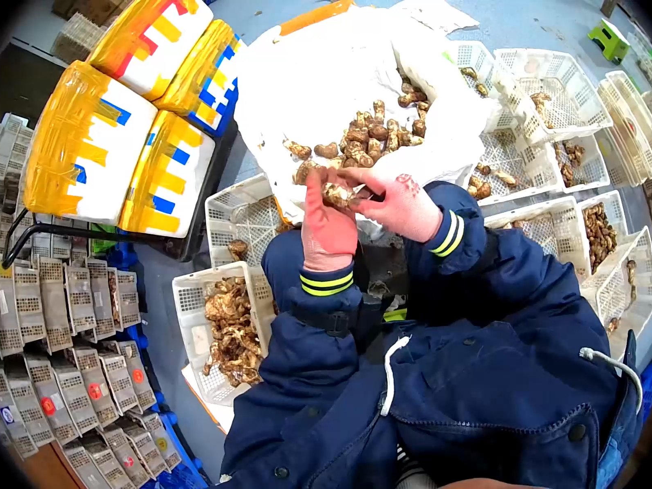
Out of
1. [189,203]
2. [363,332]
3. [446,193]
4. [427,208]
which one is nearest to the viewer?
[427,208]

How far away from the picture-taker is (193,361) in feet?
2.38

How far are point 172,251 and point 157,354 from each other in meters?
0.80

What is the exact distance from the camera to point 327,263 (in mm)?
314

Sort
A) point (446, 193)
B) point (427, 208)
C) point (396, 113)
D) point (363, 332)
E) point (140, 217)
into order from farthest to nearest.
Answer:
point (140, 217)
point (396, 113)
point (446, 193)
point (363, 332)
point (427, 208)

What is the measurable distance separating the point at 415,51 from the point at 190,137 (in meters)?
0.80

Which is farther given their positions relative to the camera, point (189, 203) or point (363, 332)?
point (189, 203)

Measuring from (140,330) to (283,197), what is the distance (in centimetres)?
142.7

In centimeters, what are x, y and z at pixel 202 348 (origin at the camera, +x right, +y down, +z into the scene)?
(-45.6, 38.2, 78.6)

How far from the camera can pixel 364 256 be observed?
0.89 meters

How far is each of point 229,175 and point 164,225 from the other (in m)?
0.43

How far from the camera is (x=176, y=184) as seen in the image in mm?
793

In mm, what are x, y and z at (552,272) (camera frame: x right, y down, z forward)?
(312, 39, 237)

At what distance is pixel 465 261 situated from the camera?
27.2 centimetres

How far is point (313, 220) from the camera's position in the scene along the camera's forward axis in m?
0.31

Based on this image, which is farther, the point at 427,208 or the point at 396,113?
the point at 396,113

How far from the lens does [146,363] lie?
3.762ft

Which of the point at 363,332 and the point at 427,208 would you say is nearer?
the point at 427,208

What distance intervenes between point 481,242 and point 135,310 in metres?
1.45

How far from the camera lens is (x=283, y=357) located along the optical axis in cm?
29.9

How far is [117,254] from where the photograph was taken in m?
1.18

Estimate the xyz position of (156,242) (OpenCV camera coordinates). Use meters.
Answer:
(-0.721, -0.010, 0.893)

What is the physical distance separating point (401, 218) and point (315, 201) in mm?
108
